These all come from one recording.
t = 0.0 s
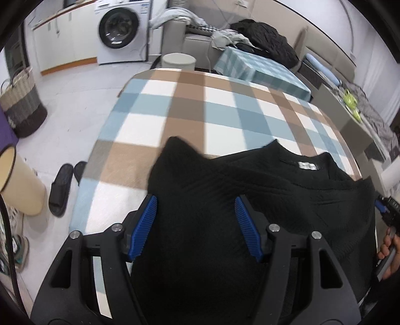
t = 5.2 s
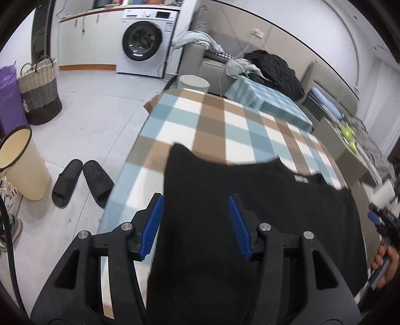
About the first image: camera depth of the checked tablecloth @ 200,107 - 30.3 cm.
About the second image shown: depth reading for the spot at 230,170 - 27.7 cm.
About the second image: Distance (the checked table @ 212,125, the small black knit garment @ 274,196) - 22.5 cm.
